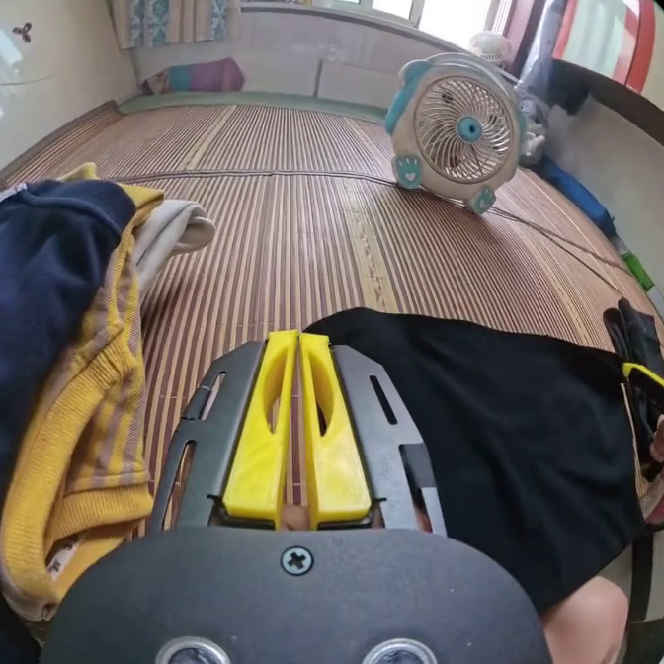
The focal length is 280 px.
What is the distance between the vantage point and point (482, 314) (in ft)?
1.306

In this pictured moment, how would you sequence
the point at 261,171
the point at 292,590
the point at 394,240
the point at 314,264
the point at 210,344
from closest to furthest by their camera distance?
the point at 292,590
the point at 210,344
the point at 314,264
the point at 394,240
the point at 261,171

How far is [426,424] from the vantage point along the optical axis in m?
0.263

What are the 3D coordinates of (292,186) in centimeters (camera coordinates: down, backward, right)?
(-28.9, -50.6, -7.2)

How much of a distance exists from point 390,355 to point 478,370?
0.132 meters

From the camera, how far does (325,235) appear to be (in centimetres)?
41.7

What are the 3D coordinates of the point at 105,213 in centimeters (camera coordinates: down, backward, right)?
(-8.1, -13.4, -14.6)

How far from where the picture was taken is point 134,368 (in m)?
0.175

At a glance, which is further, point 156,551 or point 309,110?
point 309,110

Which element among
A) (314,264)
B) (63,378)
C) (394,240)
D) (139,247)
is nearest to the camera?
(63,378)

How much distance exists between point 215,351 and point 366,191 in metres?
0.457

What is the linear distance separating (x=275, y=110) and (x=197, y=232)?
1021 mm

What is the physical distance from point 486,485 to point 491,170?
2.140 feet

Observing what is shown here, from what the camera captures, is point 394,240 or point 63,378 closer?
point 63,378

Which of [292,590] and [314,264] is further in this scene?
[314,264]

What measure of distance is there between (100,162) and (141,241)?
0.645 m

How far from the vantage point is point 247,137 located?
672 millimetres

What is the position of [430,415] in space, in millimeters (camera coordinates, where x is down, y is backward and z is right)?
(84, -271, 103)

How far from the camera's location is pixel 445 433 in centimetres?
26.6

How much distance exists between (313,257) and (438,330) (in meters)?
0.193

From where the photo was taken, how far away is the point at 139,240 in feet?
0.730

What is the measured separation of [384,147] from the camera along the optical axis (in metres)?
0.797

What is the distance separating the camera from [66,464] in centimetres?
9.5
